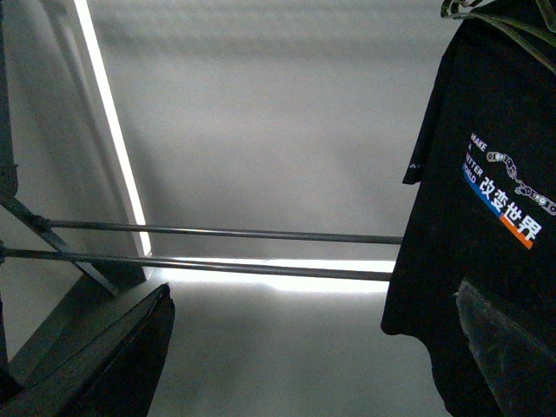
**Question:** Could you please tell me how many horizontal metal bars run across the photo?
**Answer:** Two bars

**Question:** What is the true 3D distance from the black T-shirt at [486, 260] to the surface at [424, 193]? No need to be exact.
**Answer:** 178 millimeters

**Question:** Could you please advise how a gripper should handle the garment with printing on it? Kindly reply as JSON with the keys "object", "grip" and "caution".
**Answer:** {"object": "T-shirt", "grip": "pinch a fold of the fabric gently", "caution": "avoid scraping the print or snagging the nearby leaves"}

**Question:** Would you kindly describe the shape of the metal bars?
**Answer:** The bars are long, thin and straight.

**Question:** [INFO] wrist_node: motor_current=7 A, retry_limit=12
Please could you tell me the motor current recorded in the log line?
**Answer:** 7 A

